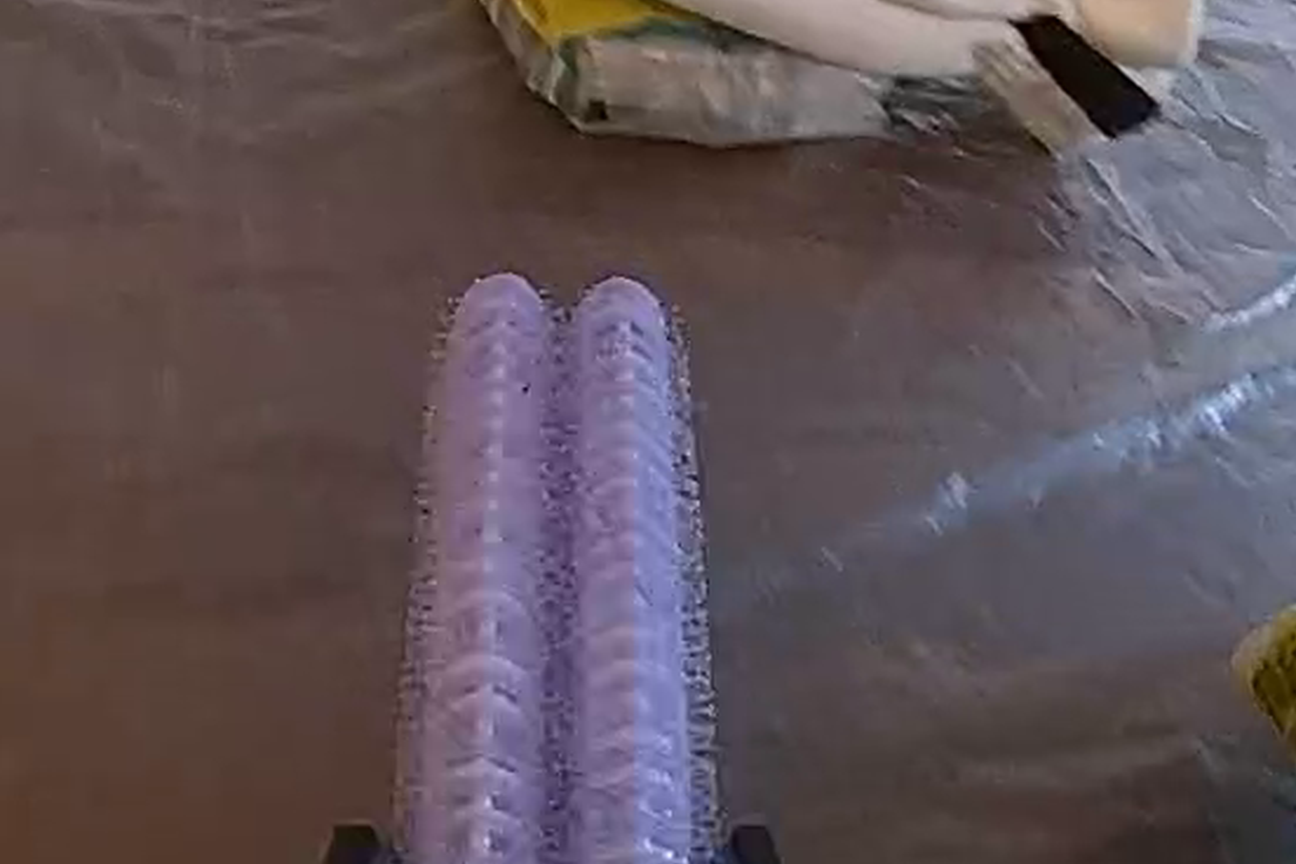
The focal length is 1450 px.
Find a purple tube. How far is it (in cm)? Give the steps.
Pixel: (473, 653)
Endpoints: (406, 678), (547, 682)
Apparent size = √((547 − 406)² + (682 − 678)²) = 141 px
Physical size ≈ 1.2 cm
Distance from the camera = focal length × physical size / apparent size = 1450 × 1.2 / 141 = 12.3 cm
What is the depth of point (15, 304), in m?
0.174
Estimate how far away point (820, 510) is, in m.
0.170
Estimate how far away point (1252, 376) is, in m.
0.196
